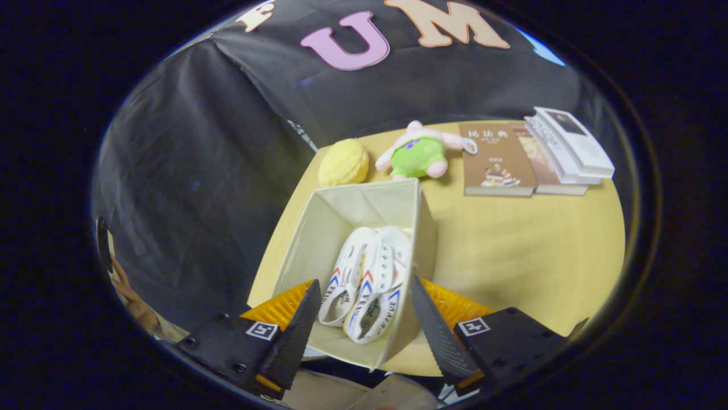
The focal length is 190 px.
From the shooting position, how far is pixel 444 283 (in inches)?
12.16

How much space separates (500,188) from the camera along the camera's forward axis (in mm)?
317

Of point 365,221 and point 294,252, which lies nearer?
point 294,252

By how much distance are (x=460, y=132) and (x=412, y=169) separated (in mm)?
232

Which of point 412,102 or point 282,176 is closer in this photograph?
point 412,102

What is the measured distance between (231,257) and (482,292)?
802mm

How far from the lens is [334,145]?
579mm

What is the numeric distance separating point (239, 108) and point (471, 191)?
99.0 cm

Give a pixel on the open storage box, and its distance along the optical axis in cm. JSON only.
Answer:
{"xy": [319, 228], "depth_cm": 33.8}

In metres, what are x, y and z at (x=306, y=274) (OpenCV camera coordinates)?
(-0.109, 0.124, 0.298)

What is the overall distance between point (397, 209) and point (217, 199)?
0.667 meters

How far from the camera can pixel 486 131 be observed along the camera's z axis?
1.341ft

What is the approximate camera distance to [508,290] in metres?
0.239

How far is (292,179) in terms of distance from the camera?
0.868 meters

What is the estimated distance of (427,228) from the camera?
26.8cm

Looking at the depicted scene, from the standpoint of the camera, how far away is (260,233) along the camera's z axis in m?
0.696

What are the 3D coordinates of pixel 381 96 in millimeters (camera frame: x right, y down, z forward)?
(52, -535, 615)

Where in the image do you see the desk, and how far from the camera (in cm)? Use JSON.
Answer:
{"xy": [511, 250], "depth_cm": 27.3}

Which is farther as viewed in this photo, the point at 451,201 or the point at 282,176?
the point at 282,176
